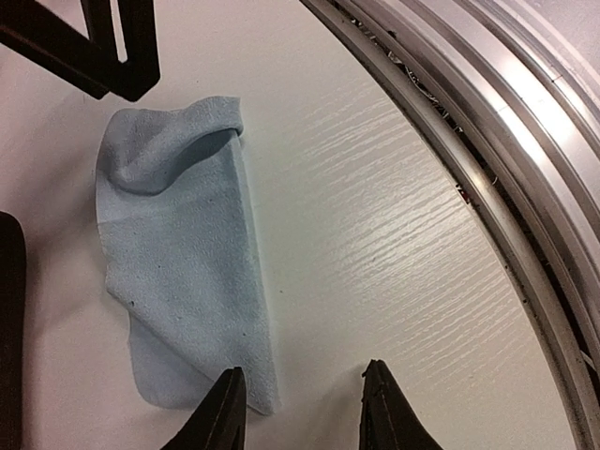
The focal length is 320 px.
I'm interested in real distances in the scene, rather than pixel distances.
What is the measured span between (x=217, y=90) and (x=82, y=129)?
0.292 ft

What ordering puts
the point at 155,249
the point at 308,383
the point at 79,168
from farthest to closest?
the point at 79,168, the point at 155,249, the point at 308,383

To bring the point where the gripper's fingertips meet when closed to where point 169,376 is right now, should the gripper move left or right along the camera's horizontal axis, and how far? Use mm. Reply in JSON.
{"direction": "left", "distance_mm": 49}

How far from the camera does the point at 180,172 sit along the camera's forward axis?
13.2 cm

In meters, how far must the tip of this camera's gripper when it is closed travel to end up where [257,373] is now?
0.020

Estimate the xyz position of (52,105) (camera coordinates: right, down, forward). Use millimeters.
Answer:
(-169, -81, 173)

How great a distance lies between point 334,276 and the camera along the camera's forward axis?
0.116 meters

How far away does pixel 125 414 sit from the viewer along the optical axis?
110 millimetres

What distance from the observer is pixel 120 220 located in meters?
0.132

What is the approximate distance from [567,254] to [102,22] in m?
0.222

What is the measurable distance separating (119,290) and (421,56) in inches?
6.95

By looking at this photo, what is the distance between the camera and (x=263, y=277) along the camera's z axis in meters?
0.119

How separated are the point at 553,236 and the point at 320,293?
0.349 feet

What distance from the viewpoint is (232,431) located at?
0.262ft

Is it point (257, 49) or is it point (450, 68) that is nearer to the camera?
point (450, 68)

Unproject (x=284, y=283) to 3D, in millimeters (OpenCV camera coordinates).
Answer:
(-2, 24, 118)

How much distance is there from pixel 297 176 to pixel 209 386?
0.091 metres

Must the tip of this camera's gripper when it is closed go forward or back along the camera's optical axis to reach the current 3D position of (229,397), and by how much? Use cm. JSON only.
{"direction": "back", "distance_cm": 1.7}

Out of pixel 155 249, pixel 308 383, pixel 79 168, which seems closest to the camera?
pixel 308 383

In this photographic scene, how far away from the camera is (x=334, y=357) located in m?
0.107

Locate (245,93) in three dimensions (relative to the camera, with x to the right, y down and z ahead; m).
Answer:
(-0.022, -0.061, 0.145)

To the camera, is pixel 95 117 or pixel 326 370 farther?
pixel 95 117

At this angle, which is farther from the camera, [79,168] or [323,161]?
[79,168]

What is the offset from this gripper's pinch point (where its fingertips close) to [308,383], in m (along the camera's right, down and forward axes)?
(0.007, 0.007, 0.013)

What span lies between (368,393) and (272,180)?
0.287 ft

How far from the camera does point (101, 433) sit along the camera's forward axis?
10.9 centimetres

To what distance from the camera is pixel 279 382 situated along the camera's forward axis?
107 mm
